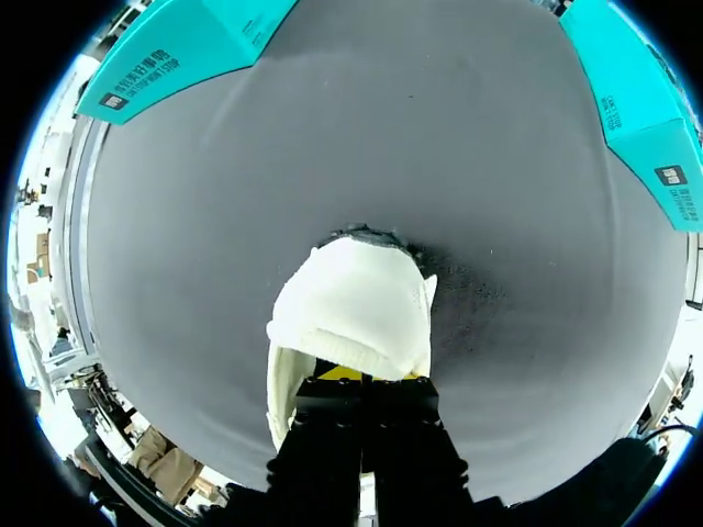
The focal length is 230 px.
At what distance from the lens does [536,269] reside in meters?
0.155

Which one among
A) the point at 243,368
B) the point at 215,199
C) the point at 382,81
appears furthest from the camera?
the point at 243,368

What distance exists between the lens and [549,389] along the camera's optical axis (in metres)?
0.170

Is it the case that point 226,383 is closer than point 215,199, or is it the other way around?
point 215,199

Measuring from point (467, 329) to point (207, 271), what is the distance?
23.2cm

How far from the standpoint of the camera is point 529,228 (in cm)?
15.1

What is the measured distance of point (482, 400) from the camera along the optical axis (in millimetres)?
175

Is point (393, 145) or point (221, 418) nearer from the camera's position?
point (393, 145)

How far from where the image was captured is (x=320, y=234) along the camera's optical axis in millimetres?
163

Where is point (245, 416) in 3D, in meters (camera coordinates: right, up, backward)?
(-0.143, -0.170, -0.200)

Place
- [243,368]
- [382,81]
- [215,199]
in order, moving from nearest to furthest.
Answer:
1. [382,81]
2. [215,199]
3. [243,368]

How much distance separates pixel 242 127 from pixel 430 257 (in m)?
0.197

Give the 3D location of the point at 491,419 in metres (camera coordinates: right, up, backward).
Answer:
(0.128, -0.157, -0.179)

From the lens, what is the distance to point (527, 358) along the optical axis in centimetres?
16.6

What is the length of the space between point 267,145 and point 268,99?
0.051 meters

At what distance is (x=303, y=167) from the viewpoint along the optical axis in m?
0.157

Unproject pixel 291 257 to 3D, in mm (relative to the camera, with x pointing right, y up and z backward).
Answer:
(-58, 10, -167)

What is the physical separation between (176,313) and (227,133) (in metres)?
0.196

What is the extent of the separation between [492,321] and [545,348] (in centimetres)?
7.7

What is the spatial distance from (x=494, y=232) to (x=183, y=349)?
0.336 m

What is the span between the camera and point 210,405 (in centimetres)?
20.4

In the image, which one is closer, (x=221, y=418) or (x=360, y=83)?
(x=360, y=83)

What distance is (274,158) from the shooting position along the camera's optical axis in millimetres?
157
